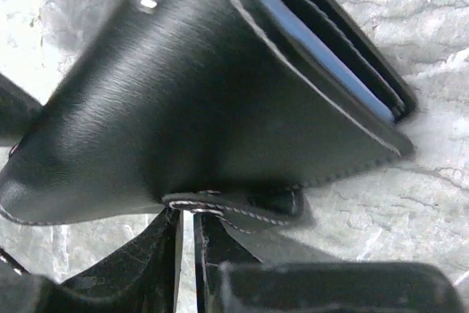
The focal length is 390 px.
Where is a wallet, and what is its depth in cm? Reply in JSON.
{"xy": [229, 99], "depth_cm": 8.1}
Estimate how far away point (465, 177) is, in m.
0.10
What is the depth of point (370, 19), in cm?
9.9
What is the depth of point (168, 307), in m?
0.10
